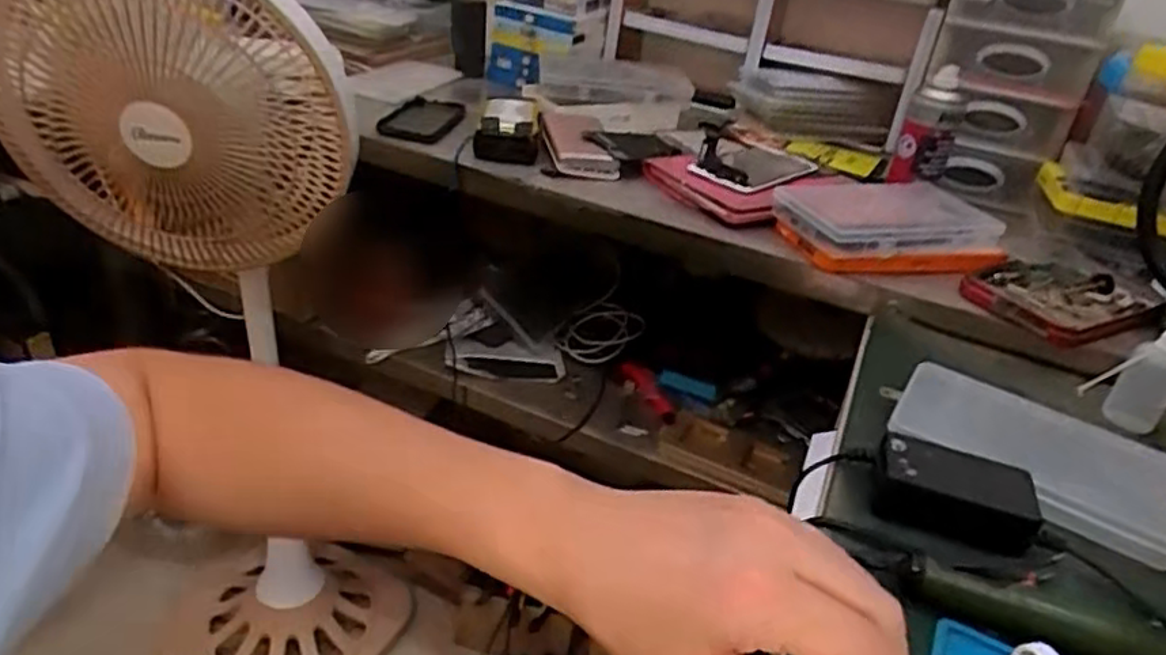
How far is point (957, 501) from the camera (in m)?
0.460
